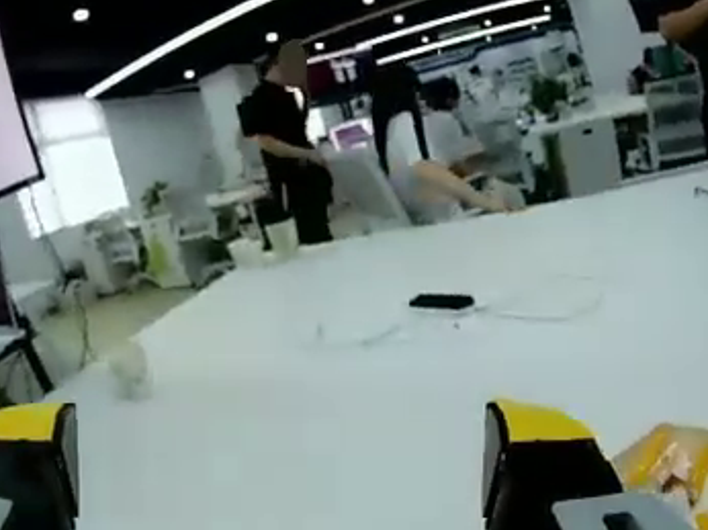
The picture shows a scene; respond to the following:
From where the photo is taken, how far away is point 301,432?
1.612 ft

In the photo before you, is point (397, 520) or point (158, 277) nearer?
point (397, 520)

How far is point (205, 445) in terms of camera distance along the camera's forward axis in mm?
494

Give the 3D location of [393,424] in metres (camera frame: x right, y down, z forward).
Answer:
(0.050, 0.182, 0.471)

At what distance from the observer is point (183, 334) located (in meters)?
0.873

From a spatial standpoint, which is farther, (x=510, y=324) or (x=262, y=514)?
(x=510, y=324)

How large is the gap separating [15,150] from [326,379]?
0.714 m

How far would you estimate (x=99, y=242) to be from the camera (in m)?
4.131

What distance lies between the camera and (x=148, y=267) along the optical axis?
4.068 m

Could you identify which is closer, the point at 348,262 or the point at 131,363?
the point at 131,363

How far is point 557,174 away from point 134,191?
4.724 m

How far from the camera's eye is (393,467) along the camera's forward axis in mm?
405

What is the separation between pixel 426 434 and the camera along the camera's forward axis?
1.441 feet

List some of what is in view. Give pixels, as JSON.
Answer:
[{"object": "tray", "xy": [704, 488]}]

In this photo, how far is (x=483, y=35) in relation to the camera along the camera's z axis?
16.065 feet

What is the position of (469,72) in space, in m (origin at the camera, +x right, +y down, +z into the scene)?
(1.564, -2.393, 5.041)

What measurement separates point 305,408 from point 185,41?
4.761 meters

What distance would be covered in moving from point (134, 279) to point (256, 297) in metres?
3.990
